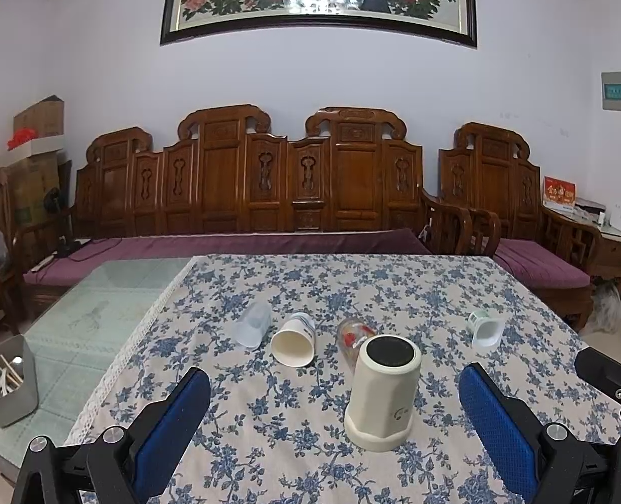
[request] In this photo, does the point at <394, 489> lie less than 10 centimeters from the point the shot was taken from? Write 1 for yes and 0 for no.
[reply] 0
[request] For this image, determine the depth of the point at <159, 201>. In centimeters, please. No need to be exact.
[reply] That's 158 centimeters.
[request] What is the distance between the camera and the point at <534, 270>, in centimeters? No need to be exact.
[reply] It's 104 centimeters away.
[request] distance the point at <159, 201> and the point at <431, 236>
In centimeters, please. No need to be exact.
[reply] Around 143 centimeters, point to point.
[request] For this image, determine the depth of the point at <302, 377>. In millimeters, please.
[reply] Maybe 457 millimeters.
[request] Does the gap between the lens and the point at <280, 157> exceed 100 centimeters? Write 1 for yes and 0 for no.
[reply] 1
